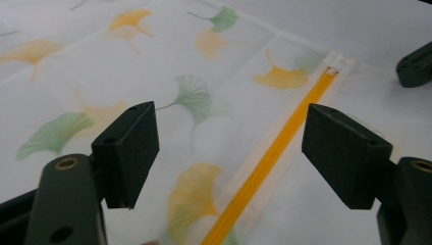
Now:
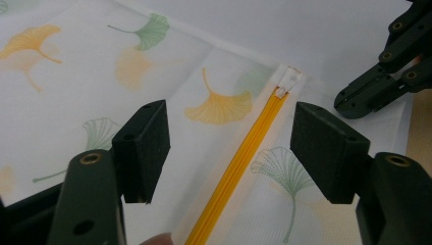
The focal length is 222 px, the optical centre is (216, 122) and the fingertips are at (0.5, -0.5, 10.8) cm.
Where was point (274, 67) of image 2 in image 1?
[326, 53]
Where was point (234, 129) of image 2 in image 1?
[293, 94]
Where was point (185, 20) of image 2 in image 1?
[250, 13]
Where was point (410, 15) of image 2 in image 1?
out of view
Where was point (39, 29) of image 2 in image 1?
[136, 12]
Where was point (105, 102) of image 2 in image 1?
[190, 65]
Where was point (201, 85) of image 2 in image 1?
[265, 60]
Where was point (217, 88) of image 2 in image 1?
[279, 64]
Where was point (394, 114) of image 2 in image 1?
out of view
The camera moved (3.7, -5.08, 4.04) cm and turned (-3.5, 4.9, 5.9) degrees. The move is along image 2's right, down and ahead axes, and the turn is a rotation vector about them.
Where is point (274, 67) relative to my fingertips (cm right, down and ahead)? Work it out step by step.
In image 1: (326, 53)
Lens distortion: small
Corrected for the turn = (326, 53) rotated by (3.5, -4.9, -5.9) degrees = (297, 31)
Shift in y = 31 − 67 = -36 px
Pixels from centre = 31 − 122 = -91 px
Depth = (focal length × move down − pixels from centre × move ahead) / shift = (222 × (-5.08) − (-91) × 4.04) / (-36) = (-1127.76 − (-367.64)) / (-36) = -760.12 / (-36) = 21.1 cm
Right of the camera = (x − centre x) × depth / focal length = (274 − 216) × 21.1 / 222 = 5.5 cm
Down from the camera = (y − centre y) × depth / focal length = (67 − 122) × 21.1 / 222 = -5.2 cm
From the fingertips = (right, down, depth) − fingertips = (5.5, -5.2, 21.1) − (0.5, -0.5, 10.8) = (5.0, -4.7, 10.3) cm
Between the fingers? no
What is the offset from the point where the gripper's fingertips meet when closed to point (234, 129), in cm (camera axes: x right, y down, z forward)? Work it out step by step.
In image 1: (293, 94)
Lens distortion: small
Corrected for the turn = (293, 94) rotated by (3.5, -4.9, -5.9) degrees = (269, 74)
Shift in y = 74 − 129 = -55 px
Pixels from centre = 74 − 122 = -48 px
Depth = (focal length × move down − pixels from centre × move ahead) / shift = (222 × (-5.08) − (-48) × 4.04) / (-55) = (-1127.76 − (-193.92)) / (-55) = -933.84 / (-55) = 17.0 cm
Right of the camera = (x − centre x) × depth / focal length = (234 − 216) × 17.0 / 222 = 1.4 cm
Down from the camera = (y − centre y) × depth / focal length = (129 − 122) × 17.0 / 222 = 0.5 cm
From the fingertips = (right, down, depth) − fingertips = (1.4, 0.5, 17.0) − (0.5, -0.5, 10.8) = (0.9, 1.0, 6.2) cm
Between the fingers? no
